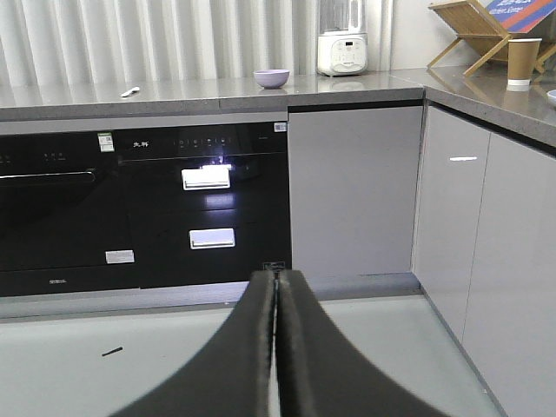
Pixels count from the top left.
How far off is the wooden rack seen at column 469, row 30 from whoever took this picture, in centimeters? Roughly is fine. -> 173 cm
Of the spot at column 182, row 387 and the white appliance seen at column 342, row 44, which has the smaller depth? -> the spot at column 182, row 387
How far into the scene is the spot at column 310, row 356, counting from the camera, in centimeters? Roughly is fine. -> 7 cm
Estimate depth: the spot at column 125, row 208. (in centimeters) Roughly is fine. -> 154 cm
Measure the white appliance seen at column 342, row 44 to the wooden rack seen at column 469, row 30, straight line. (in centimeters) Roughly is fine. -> 50 cm
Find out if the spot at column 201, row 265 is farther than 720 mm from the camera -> yes
